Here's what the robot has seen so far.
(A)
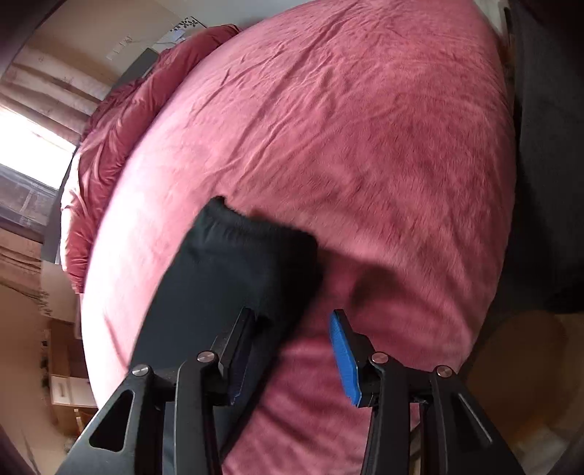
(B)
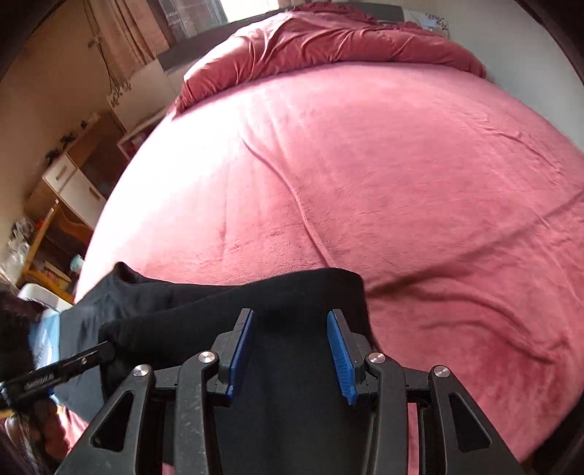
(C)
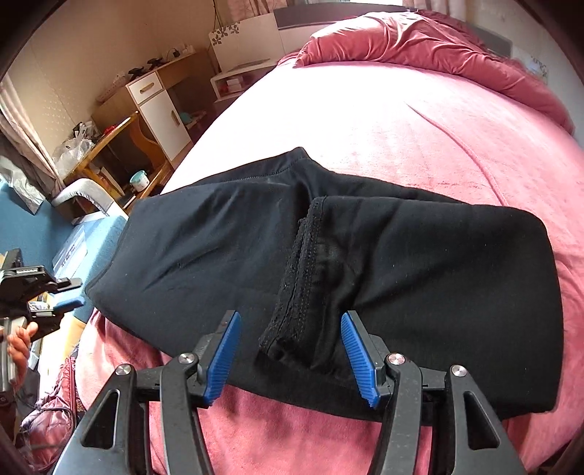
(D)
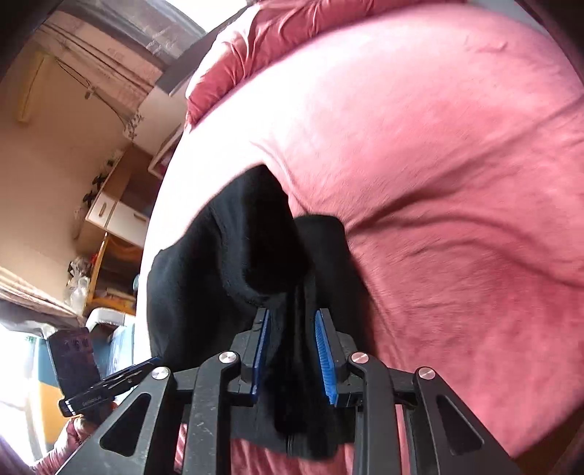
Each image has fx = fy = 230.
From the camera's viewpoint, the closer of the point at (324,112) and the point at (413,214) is the point at (413,214).
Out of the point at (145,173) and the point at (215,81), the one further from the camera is the point at (145,173).
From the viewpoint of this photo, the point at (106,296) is 109.9cm away.
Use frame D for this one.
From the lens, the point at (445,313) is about 12.5cm away.
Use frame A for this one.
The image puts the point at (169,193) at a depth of 29.1cm.
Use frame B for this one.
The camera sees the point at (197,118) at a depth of 51.8cm.
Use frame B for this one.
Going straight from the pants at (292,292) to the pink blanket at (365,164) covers 16.6cm.
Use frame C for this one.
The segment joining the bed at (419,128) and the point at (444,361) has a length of 31.2cm.
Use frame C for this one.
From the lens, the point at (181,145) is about 128.6cm away.
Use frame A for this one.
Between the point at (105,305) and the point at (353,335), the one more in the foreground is the point at (353,335).
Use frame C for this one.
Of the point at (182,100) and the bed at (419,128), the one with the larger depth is the point at (182,100).
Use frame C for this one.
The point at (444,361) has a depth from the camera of 10.9cm.
